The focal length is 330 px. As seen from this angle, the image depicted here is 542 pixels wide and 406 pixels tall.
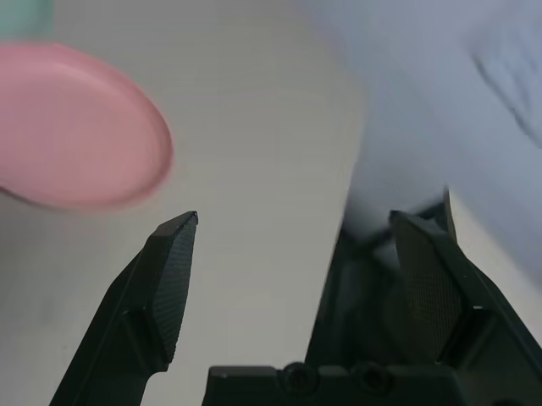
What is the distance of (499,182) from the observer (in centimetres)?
99.4

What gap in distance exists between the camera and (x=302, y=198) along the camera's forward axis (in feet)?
1.671

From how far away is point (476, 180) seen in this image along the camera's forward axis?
1.011 m

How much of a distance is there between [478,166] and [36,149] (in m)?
1.082

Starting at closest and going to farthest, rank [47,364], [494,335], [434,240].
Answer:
[494,335]
[434,240]
[47,364]

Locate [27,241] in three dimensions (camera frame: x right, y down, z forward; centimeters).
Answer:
(-18.6, 3.0, 25.7)

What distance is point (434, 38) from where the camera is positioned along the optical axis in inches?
31.90

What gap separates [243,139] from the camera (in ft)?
1.578

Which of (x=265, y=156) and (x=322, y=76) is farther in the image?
(x=322, y=76)

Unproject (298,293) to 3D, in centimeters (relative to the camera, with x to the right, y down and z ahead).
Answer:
(4.1, 11.5, 42.1)

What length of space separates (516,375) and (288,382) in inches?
1.82

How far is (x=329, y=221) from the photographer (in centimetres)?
52.9

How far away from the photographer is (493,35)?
2.527 ft

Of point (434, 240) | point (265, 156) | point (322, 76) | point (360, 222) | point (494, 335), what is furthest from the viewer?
point (360, 222)

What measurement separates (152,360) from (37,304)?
207mm

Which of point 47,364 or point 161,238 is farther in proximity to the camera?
point 47,364

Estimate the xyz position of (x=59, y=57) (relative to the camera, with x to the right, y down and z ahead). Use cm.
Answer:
(-21.0, -14.8, 33.5)

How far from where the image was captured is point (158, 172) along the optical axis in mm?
356

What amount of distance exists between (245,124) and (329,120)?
0.815 feet

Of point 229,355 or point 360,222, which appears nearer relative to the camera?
point 229,355

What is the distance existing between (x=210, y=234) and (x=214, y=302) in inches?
2.93

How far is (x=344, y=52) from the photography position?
2.889 ft

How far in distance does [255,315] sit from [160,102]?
0.276m
